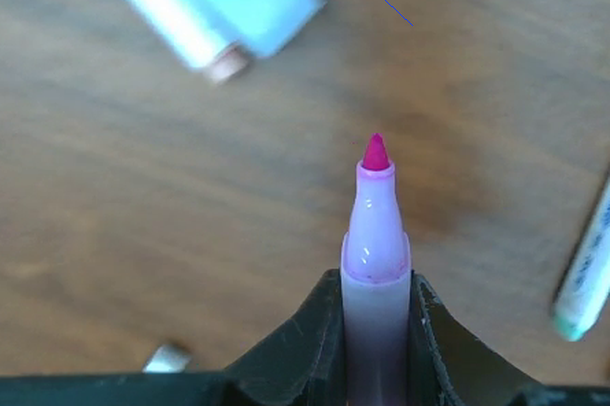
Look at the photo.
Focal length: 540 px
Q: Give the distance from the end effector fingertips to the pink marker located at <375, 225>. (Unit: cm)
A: My estimate: 4.6 centimeters.
